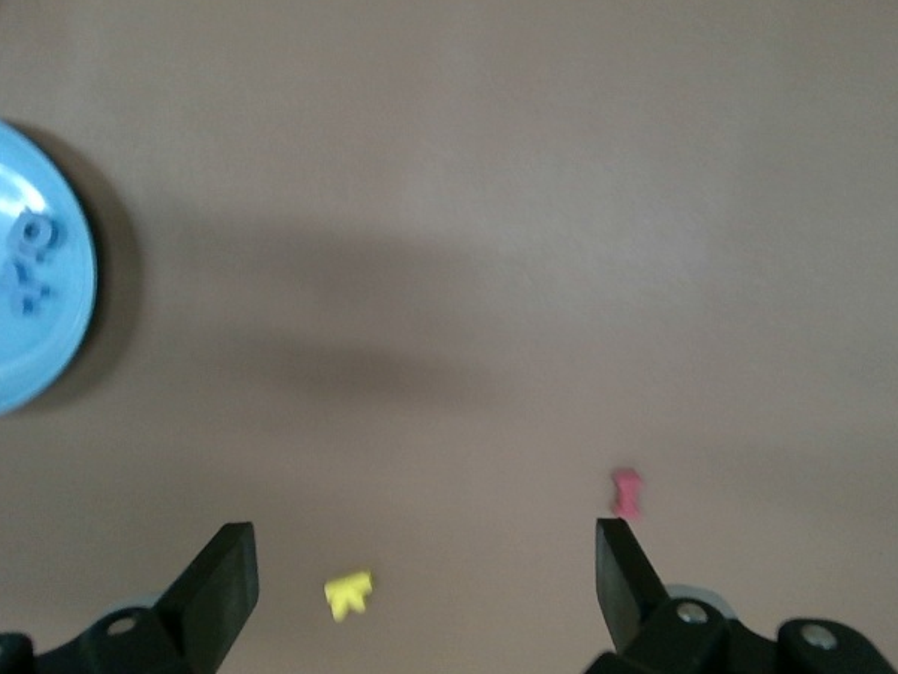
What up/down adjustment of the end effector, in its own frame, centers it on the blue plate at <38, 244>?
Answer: Up: 8.3 cm
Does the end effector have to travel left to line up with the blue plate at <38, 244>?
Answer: Yes
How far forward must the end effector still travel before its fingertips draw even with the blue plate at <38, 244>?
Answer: ~22.1 cm
